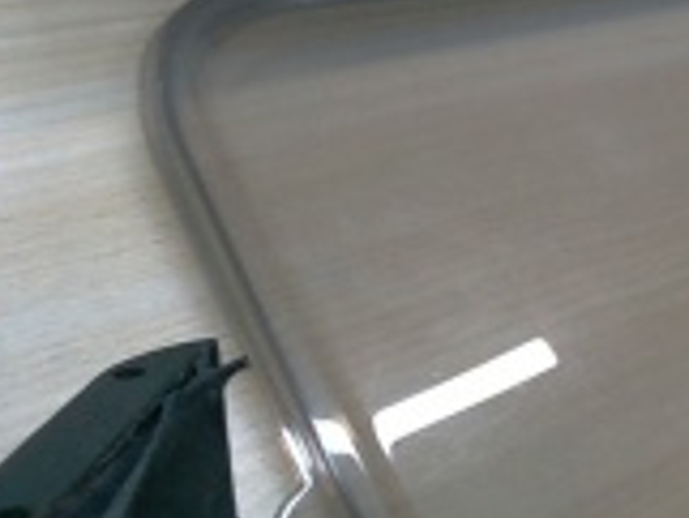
(1) camera to the point at (121,246) distance pls
A: 16 centimetres B: 7 centimetres
Solution: A: 16 centimetres
(2) What depth would a depth sensor at the camera report for the point at (596,229)?
A: 12 centimetres B: 18 centimetres C: 8 centimetres
Solution: B: 18 centimetres
(3) If I'm looking through this camera, how far away is the point at (425,318)?
A: 31 centimetres B: 16 centimetres C: 60 centimetres D: 115 centimetres
Solution: B: 16 centimetres
